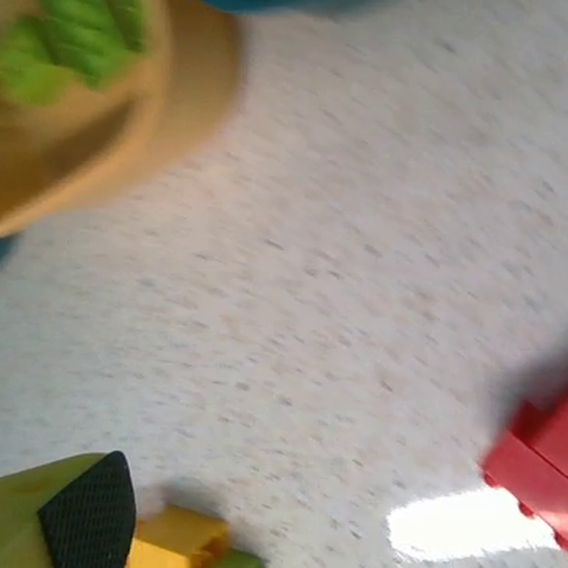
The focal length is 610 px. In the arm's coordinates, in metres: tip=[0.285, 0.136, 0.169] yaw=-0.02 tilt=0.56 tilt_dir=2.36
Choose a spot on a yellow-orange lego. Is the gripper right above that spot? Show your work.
Yellow-orange lego: pixel (177, 543)
Spot straight below the gripper: (545, 313)
Offset right in the picture ~ -0.169 m
Offset up in the picture ~ -0.120 m
Picture right, in the arm's axes = (cos(yaw), sin(yaw)) = (cos(-0.02), sin(-0.02)) = (1.000, -0.020)
Picture up, in the arm's axes = (-sin(yaw), cos(yaw)) = (0.020, 1.000)
Move = offset right * picture right + offset up * picture up = -0.169 * (1.000, -0.020) + (-0.120) * (0.020, 1.000) = (-0.171, -0.117) m
Goal = tip + move = (0.285, 0.136) + (-0.171, -0.117) = (0.114, 0.019) m
Distance to move = sqrt((-0.171)**2 + (-0.117)**2) = 0.207 m
Lined up (within 0.02 m)? 0.207 >= 0.02, so no
